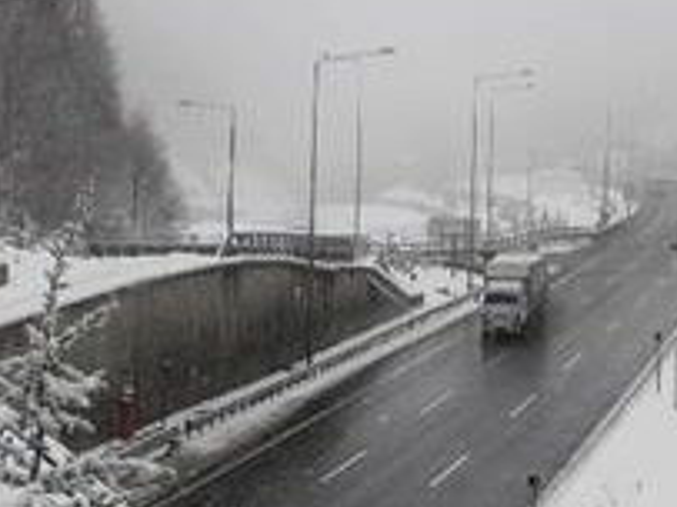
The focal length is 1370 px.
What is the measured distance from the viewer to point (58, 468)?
286 inches

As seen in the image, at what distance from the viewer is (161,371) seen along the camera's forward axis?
155 feet

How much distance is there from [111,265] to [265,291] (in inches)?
346

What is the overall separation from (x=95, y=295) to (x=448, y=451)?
1206 cm

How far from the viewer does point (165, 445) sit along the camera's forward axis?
42267 mm

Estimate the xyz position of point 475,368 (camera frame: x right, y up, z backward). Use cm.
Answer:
(567, -475, -5628)

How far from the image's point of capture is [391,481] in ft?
132

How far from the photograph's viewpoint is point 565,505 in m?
37.8

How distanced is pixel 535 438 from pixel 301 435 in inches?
305

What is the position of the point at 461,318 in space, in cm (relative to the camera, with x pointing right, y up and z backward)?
(627, -329, -6895)

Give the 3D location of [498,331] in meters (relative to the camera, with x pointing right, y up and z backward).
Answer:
(7.27, -3.55, -61.63)

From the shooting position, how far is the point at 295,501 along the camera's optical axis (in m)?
38.3

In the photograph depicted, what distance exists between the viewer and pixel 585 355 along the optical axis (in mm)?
58951

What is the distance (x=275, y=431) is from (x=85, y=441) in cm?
717

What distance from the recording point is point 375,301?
7084cm

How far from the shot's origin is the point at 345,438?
45.3 m

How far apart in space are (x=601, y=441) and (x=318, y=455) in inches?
366
